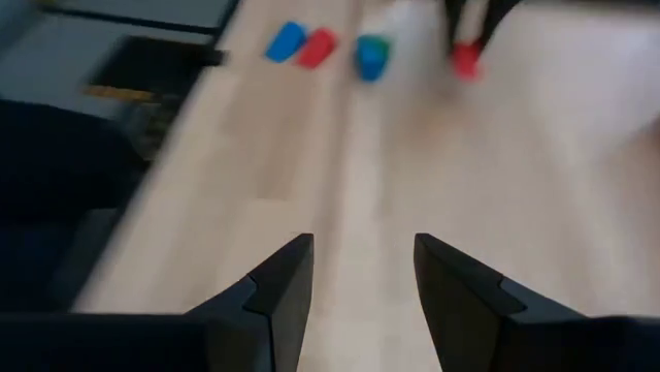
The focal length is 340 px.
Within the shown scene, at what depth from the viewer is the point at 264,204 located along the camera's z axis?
315 millimetres

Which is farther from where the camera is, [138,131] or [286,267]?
[138,131]

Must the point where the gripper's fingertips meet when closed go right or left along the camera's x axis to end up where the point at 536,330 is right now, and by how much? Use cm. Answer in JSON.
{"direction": "right", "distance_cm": 2.0}

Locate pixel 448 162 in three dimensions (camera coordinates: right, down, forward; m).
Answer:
(0.123, -0.027, 0.356)

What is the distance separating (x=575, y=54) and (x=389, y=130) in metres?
0.34

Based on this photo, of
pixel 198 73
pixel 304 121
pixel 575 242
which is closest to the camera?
pixel 575 242

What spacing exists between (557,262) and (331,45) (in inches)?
14.16

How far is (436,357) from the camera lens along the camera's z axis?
0.25 m

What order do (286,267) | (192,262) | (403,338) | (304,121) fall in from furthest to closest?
(304,121), (192,262), (403,338), (286,267)

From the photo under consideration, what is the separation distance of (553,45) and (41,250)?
669 mm

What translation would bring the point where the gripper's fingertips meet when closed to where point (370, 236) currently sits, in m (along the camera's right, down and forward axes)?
(0.024, 0.025, 0.193)

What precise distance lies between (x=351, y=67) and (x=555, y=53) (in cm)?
30.7

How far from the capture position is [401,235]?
11.98 inches

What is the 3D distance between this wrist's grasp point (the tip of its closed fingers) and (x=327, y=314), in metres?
0.17

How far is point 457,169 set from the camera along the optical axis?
0.35 meters

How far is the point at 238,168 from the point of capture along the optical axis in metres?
0.34

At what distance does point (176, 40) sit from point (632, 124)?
59.4 centimetres

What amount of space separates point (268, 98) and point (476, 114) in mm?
251

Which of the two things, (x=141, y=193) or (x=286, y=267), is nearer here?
(x=286, y=267)

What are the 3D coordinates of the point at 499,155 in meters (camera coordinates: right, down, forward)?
(0.183, -0.036, 0.366)

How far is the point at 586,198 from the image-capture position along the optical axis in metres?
0.34

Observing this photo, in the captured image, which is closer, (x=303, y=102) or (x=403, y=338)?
(x=403, y=338)

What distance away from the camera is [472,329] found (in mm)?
69

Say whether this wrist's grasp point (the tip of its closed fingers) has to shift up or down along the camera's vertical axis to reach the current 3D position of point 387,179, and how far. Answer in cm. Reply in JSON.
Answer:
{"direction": "up", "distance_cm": 2.7}

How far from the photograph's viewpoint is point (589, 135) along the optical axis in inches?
15.38

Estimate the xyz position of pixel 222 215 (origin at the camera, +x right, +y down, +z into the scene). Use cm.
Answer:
(-10.1, 2.5, 30.6)

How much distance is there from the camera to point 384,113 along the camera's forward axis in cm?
39.3
